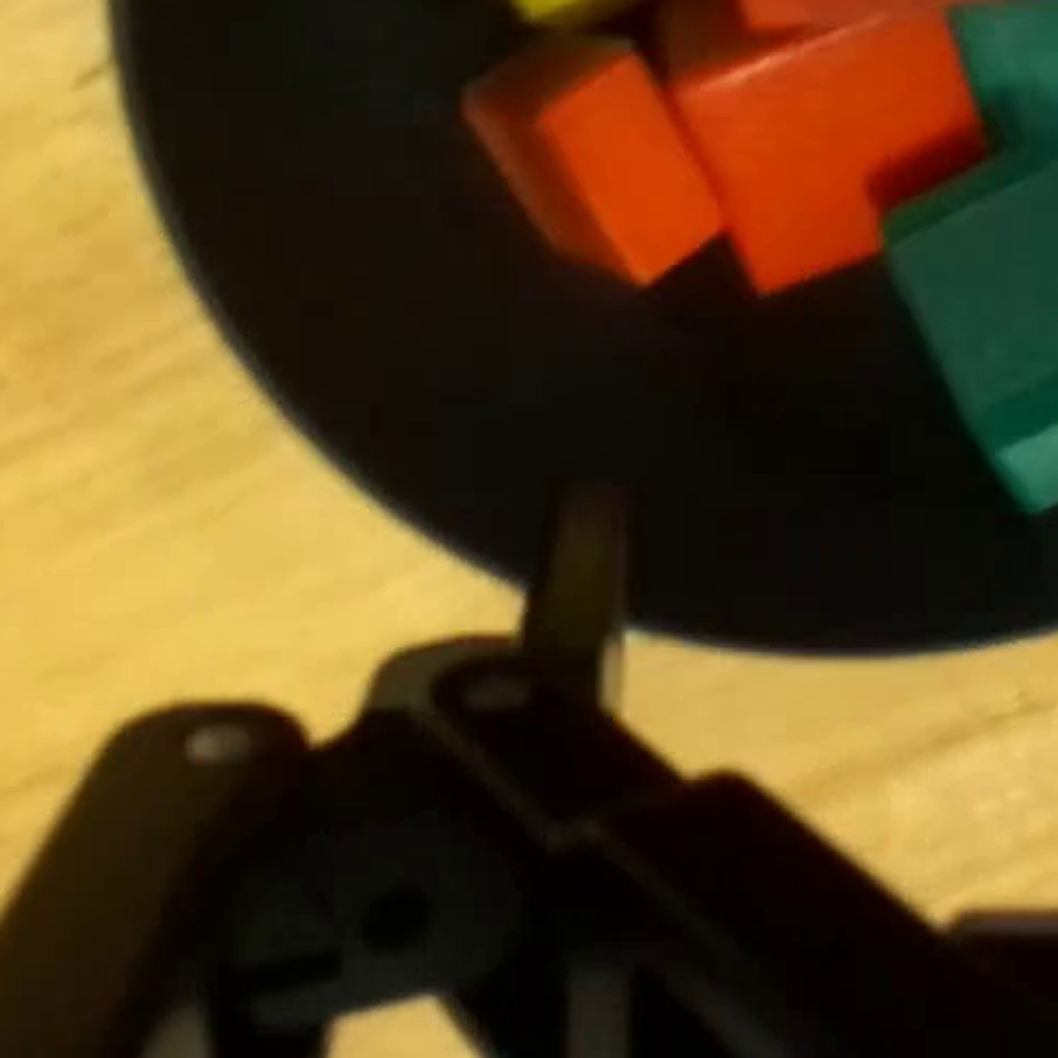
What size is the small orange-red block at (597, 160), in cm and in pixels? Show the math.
Actual size ≈ 3.5 cm
Endpoints: (532, 51), (665, 273)
Size in pixels = √((665 − 532)² + (273 − 51)²) = 259 px
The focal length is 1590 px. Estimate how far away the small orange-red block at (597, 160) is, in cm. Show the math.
Distance = focal length × actual size ÷ size in pixels = 1590 × 3.5 ÷ 259 = 21.5 cm
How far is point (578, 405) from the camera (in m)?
0.235
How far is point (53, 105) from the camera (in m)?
0.233
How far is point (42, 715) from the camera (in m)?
0.306
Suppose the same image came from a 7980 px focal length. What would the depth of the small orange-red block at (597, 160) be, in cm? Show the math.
Distance = focal length × actual size ÷ size in pixels = 7980 × 3.5 ÷ 259 = 107.8 cm
